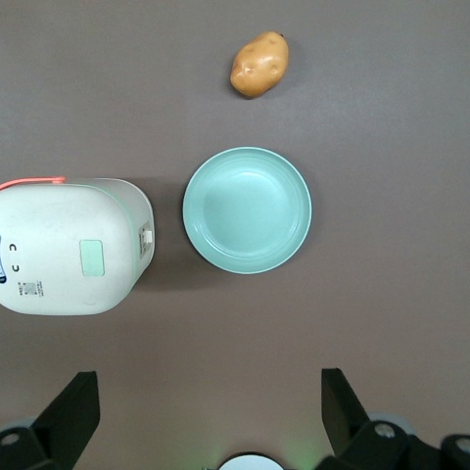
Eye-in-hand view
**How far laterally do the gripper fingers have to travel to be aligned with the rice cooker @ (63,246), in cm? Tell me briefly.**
19.5 centimeters to the left or so.

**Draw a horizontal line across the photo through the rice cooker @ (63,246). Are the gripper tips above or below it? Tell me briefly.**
The gripper tips appear below the rice cooker @ (63,246) in the photo.

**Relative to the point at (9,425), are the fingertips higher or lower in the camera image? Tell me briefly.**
In the camera image, the fingertips appear higher than the point at (9,425).

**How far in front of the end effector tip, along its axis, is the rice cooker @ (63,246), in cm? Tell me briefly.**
28.5 centimeters in the pointing direction.

